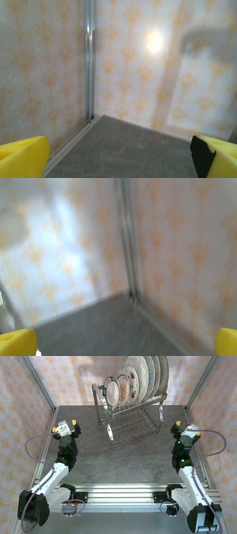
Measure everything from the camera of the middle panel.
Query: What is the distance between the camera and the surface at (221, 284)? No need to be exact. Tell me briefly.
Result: Around 0.33 m.
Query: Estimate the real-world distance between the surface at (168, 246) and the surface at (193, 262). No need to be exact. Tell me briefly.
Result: Around 0.08 m.
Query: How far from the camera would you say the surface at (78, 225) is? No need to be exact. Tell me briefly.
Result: About 0.52 m from the camera.
